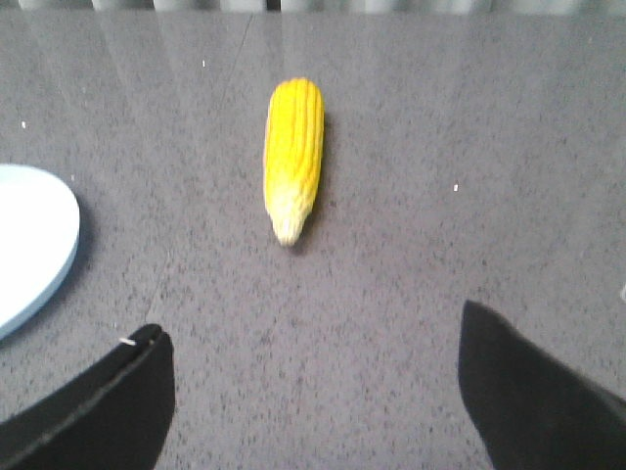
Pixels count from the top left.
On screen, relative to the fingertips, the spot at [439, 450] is lower.
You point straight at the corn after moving 2 centimeters left and 0 centimeters up.
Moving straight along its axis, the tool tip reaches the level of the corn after 30 centimeters.
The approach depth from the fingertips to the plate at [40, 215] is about 27 centimeters.
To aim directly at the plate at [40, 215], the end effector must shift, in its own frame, down.
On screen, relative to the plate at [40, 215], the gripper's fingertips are lower.
